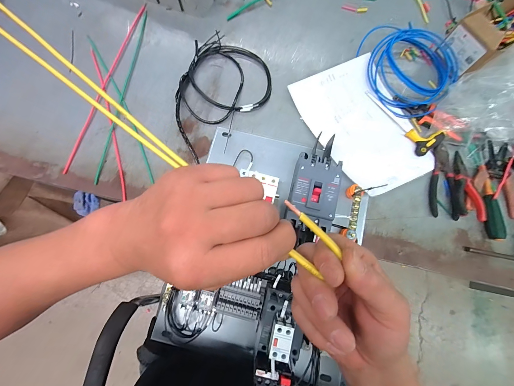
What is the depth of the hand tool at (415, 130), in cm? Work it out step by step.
Edge pixels: (366, 93), (445, 134)
True size parallel to the image plane ≈ 19.1 cm
Size in the image = √((445 − 366)² + (134 − 93)²) = 89 px
Focal length ≈ 230 px
Distance = focal length × true size ÷ size in the image = 230 × 19.1 ÷ 89 = 49.4 cm
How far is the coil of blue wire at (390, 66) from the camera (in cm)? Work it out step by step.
Edge pixels: (356, 56), (456, 57)
True size parallel to the image plane ≈ 21.9 cm
Size in the image = √((456 − 356)² + (57 − 56)²) = 100 px
Distance = focal length × true size ÷ size in the image = 230 × 21.9 ÷ 100 = 50.4 cm
